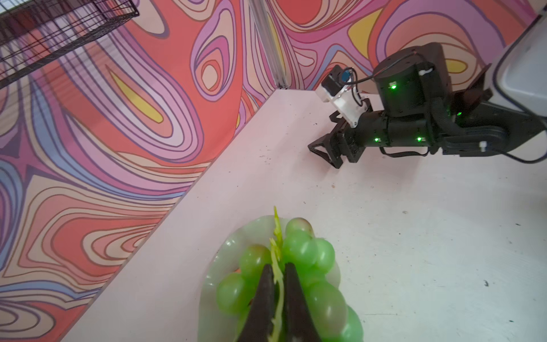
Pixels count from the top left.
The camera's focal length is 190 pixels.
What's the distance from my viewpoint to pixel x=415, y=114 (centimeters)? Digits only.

25.5

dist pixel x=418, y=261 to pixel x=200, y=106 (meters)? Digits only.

0.628

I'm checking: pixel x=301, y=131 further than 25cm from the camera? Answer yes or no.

Yes

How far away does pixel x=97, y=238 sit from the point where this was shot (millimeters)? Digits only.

475

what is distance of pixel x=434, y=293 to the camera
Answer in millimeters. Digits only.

267

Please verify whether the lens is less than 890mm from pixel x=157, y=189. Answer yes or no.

Yes

